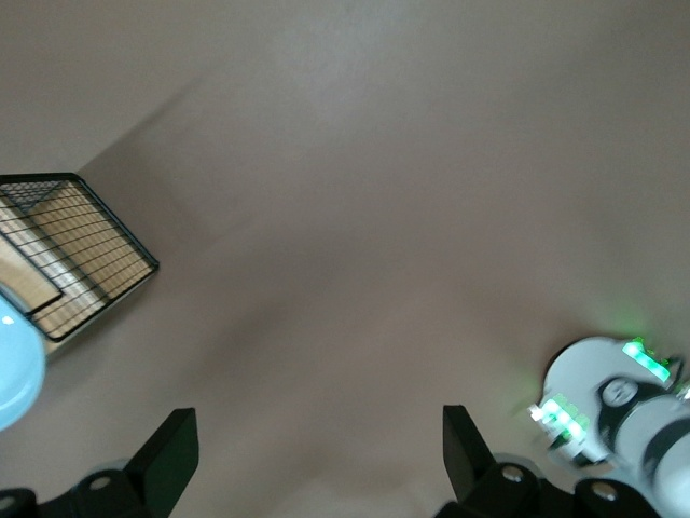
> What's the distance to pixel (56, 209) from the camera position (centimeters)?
45.9 cm, roughly.
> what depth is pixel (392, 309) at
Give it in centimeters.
Depth: 62.0 cm.
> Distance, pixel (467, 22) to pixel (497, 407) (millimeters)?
roughly 574 mm
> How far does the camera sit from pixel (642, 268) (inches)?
Around 25.2 in.
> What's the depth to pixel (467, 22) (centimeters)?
Approximately 52.9 cm.
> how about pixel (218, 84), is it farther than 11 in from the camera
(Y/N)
Y
